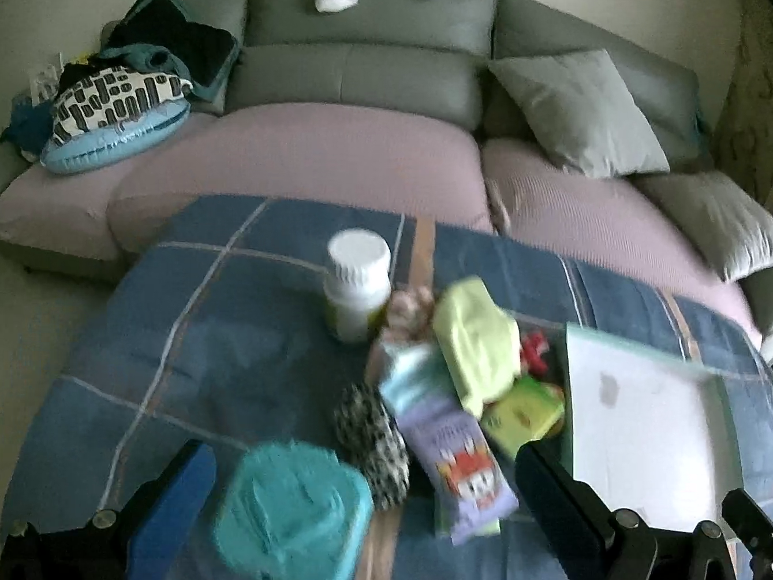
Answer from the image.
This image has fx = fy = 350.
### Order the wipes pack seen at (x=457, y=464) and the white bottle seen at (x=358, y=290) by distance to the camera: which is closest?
the wipes pack

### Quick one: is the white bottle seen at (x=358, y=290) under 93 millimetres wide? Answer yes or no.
yes

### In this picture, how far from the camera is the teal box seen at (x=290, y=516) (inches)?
~6.5 inches

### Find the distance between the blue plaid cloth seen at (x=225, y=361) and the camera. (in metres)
~0.307 metres

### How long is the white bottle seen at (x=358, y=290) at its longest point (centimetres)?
~10.2 centimetres

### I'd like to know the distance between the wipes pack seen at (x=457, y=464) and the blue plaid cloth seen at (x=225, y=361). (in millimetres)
~217 millimetres

